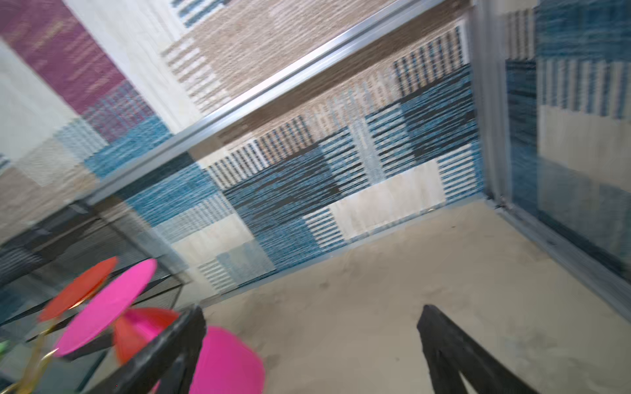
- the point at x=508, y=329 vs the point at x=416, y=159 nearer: point at x=508, y=329
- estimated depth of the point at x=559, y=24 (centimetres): 26.3
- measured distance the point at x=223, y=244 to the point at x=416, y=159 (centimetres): 51.2
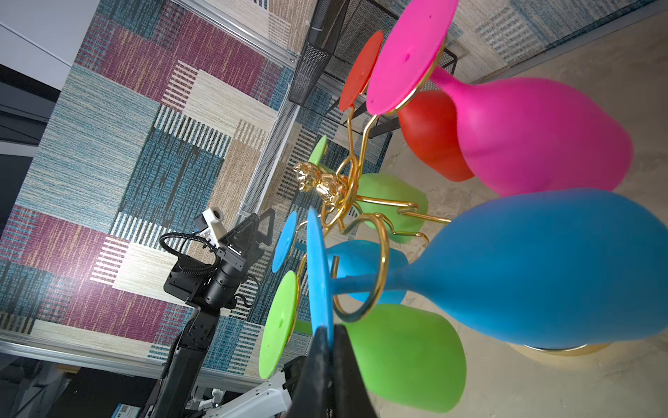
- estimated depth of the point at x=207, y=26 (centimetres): 72.6
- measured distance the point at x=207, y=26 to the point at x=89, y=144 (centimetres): 47.1
